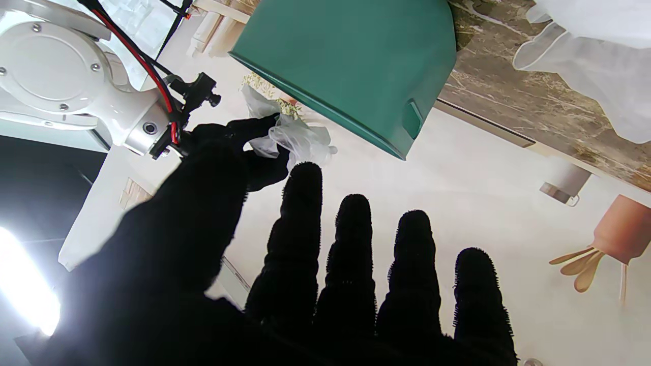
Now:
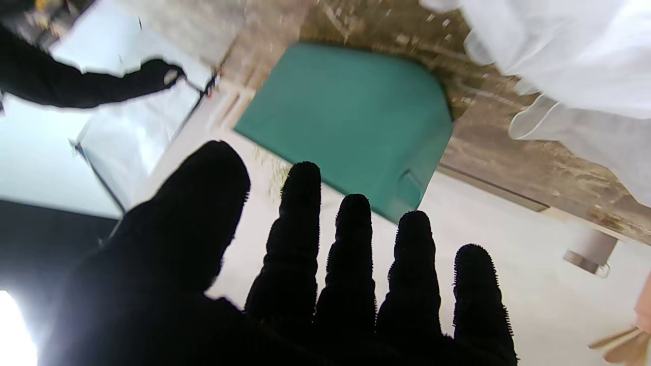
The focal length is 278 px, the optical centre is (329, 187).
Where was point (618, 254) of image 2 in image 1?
[589, 186]
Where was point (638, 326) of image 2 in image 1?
[593, 246]
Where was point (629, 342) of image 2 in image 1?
[584, 258]
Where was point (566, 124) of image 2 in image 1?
[568, 56]
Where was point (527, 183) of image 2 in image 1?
[519, 118]
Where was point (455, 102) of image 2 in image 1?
[463, 29]
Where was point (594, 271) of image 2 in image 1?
[565, 201]
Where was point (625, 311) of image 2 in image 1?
[586, 234]
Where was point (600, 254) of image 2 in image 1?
[573, 186]
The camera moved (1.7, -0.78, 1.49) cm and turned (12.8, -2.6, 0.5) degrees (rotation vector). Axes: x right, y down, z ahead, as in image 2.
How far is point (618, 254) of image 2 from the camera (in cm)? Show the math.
Match in image 1: (589, 186)
Lens distortion: too large to triangulate
Depth ≈ 43.7 cm
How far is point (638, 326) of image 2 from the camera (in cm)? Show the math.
Match in image 1: (593, 246)
Lens distortion: too large to triangulate
Depth ≈ 40.2 cm
